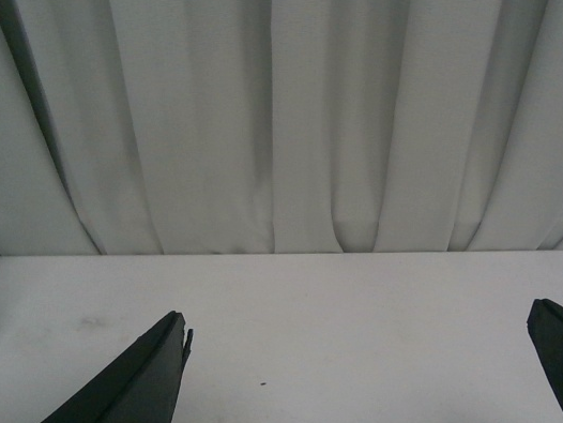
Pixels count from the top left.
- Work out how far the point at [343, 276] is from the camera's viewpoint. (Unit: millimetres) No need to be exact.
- 504 millimetres
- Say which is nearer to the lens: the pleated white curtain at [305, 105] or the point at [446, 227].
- The pleated white curtain at [305, 105]
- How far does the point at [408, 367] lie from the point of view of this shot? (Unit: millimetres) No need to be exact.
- 385 millimetres
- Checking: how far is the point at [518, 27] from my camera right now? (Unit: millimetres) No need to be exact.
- 368 millimetres
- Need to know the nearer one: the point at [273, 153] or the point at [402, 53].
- The point at [402, 53]
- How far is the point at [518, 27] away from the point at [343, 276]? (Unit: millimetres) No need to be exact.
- 310 millimetres
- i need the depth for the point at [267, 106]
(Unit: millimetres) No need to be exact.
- 417 millimetres
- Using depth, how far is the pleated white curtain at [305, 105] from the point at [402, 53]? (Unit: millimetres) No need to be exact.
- 96 millimetres
